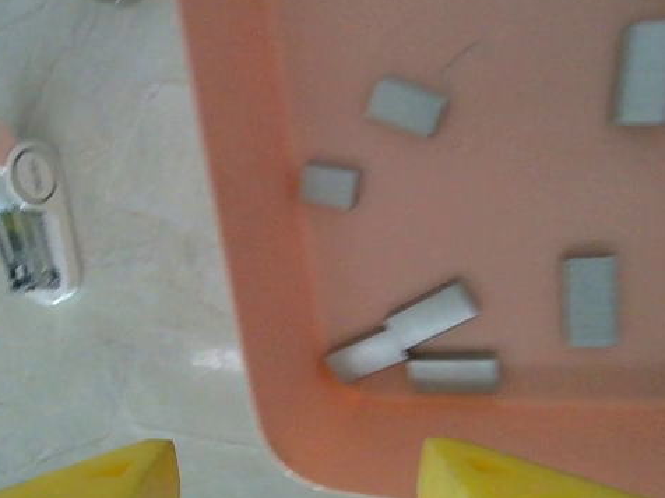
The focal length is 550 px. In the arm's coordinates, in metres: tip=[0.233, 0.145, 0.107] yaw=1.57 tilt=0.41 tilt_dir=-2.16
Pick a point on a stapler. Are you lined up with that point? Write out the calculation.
Stapler: pixel (21, 211)
Where the gripper would land: (395, 300)
Error right in the image ≈ -0.140 m
Error up in the image ≈ 0.028 m
Image right, in the arm's axes = (cos(yaw), sin(yaw)) = (cos(1.57), sin(1.57)) = (0.001, 1.000)
Image up, in the arm's axes = (-sin(yaw), cos(yaw)) = (-1.000, 0.001)
Move = error right × image right + error up × image up = -0.140 × (0.001, 1.000) + 0.028 × (-1.000, 0.001) = (-0.028, -0.140) m
New position = tip + move = (0.233, 0.145) + (-0.028, -0.140) = (0.205, 0.005) m
Length of the move = √((-0.028)² + (-0.140)²) = 0.143 m
Lined up (within 0.02 m)? 0.143 ≥ 0.02, so no
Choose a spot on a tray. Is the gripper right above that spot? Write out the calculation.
Tray: pixel (225, 204)
Where the gripper would land: (395, 300)
Error right in the image ≈ -0.039 m
Error up in the image ≈ 0.037 m
Image right, in the arm's axes = (cos(yaw), sin(yaw)) = (cos(1.57), sin(1.57)) = (0.001, 1.000)
Image up, in the arm's axes = (-sin(yaw), cos(yaw)) = (-1.000, 0.001)
Move = error right × image right + error up × image up = -0.039 × (0.001, 1.000) + 0.037 × (-1.000, 0.001) = (-0.037, -0.039) m
New position = tip + move = (0.233, 0.145) + (-0.037, -0.039) = (0.196, 0.106) m
Length of the move = √((-0.037)² + (-0.039)²) = 0.054 m
Lined up (within 0.02 m)? 0.054 ≥ 0.02, so no
